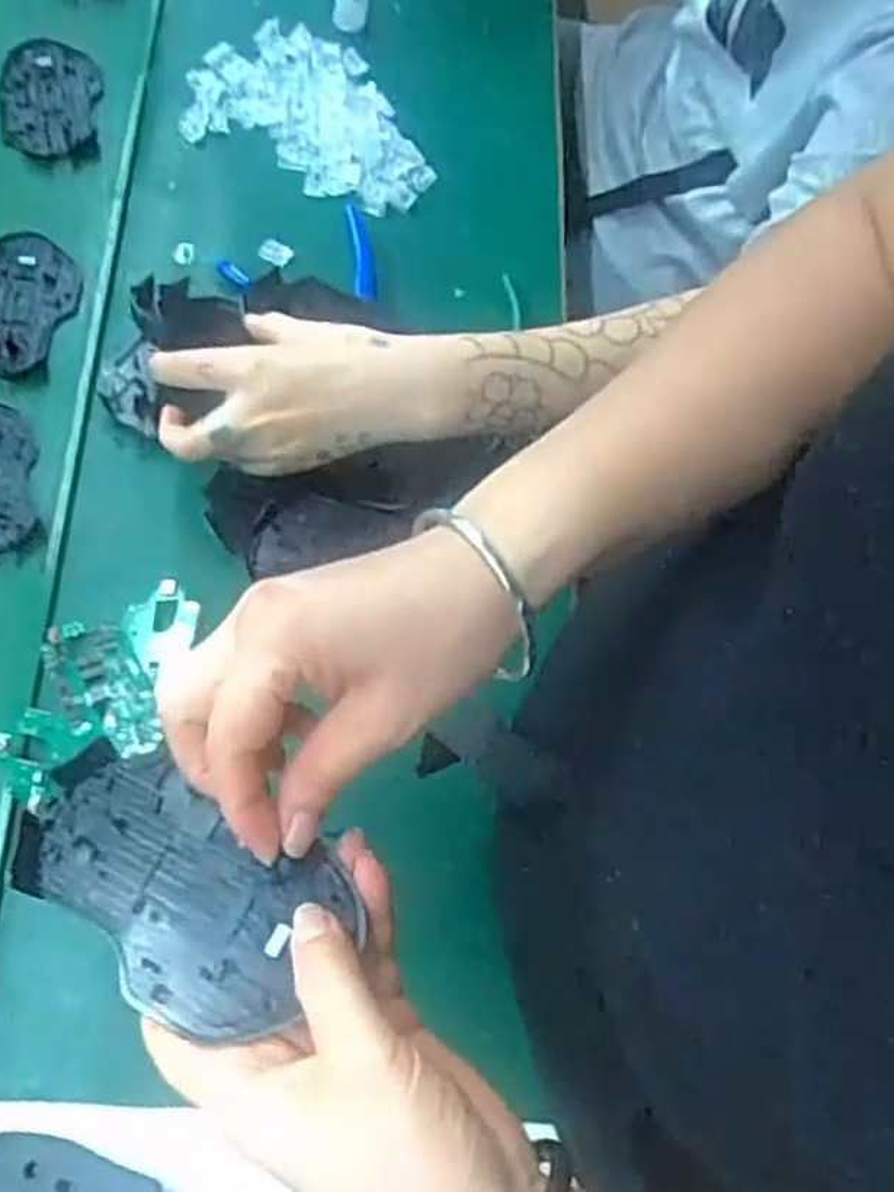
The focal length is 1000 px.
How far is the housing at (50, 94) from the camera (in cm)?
72.6
